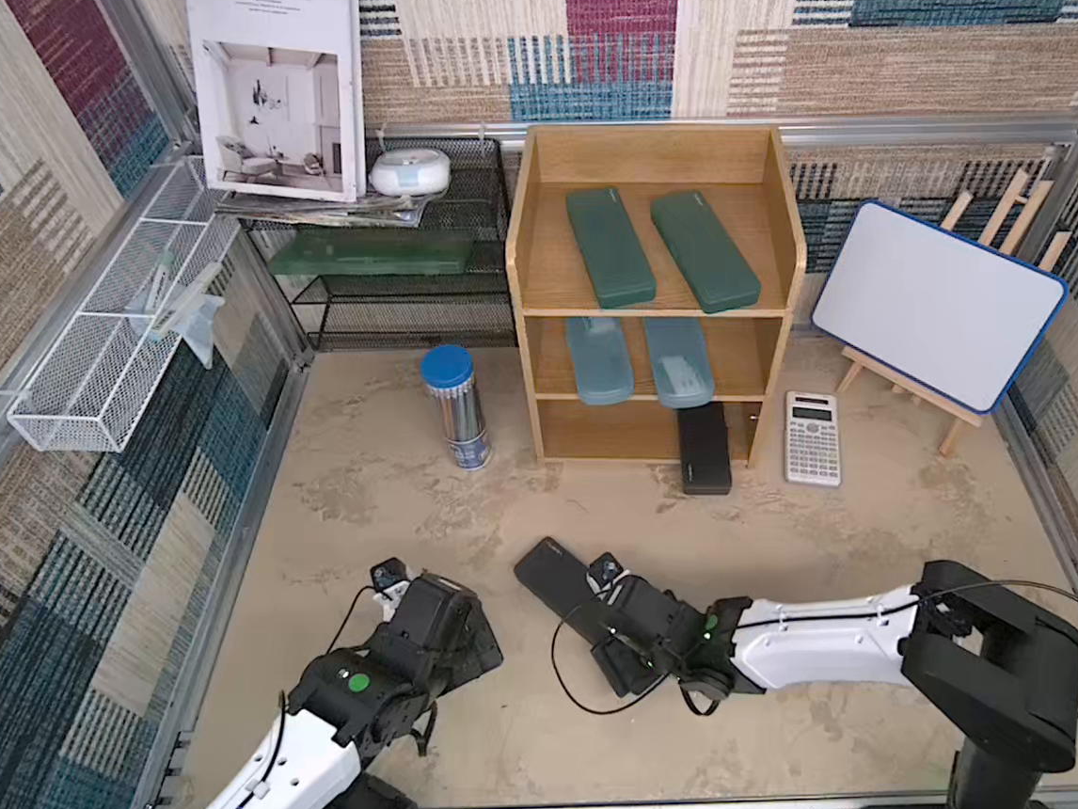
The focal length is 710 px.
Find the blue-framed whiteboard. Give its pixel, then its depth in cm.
(966, 320), 93.4 cm
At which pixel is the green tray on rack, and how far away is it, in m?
(309, 251), 1.008 m
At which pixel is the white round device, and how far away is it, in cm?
(404, 172), 88.7 cm
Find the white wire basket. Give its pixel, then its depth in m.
(90, 381), 0.722 m
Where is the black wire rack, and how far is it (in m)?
(339, 311), 1.202 m
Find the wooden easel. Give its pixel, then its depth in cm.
(955, 417), 103.2 cm
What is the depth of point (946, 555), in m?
0.974
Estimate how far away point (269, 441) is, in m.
1.165
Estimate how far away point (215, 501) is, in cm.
102.3
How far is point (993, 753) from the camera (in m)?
0.494
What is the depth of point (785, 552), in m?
0.978
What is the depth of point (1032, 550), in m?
0.975
